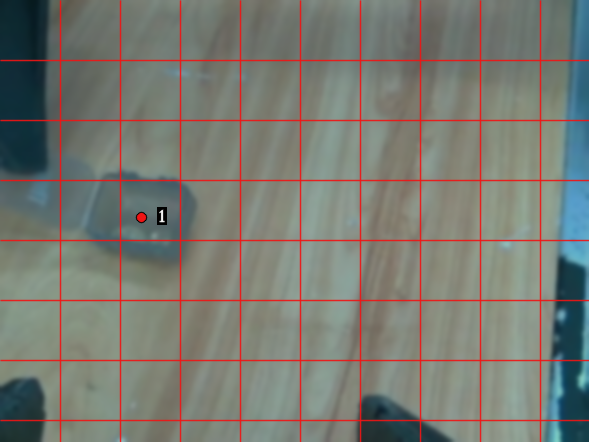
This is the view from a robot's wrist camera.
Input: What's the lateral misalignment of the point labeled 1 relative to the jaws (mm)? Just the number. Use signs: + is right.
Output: -26
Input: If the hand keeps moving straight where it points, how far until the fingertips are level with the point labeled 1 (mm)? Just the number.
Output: 121
